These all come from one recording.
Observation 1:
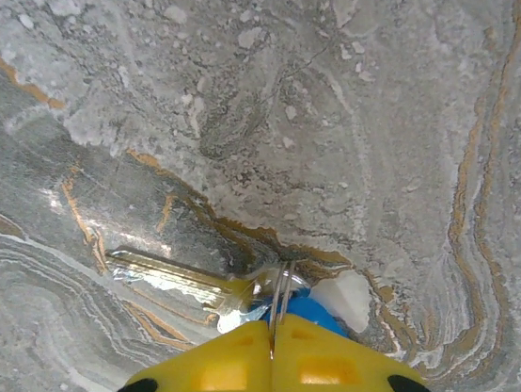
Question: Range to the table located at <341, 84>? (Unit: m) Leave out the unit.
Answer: 0.082

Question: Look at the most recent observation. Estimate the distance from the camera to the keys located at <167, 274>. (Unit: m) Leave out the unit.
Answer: 0.099

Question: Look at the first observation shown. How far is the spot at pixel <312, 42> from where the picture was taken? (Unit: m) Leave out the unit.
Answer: 0.079

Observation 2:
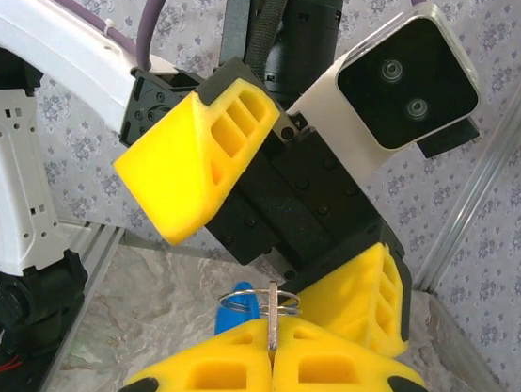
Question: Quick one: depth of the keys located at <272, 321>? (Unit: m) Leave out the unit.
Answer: 0.079

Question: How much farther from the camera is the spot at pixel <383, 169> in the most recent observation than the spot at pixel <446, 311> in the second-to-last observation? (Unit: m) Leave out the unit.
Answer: 0.672

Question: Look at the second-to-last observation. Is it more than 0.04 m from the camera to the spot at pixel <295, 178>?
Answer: yep

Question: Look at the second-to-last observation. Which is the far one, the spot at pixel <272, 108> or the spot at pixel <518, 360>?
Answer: spot at pixel <518, 360>

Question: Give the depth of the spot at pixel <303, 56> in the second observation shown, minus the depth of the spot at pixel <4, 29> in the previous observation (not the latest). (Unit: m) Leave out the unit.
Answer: 0.134

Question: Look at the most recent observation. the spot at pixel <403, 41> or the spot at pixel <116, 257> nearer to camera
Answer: spot at pixel <403, 41>

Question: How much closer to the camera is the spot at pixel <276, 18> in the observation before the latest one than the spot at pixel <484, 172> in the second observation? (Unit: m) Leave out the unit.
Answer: 0.702

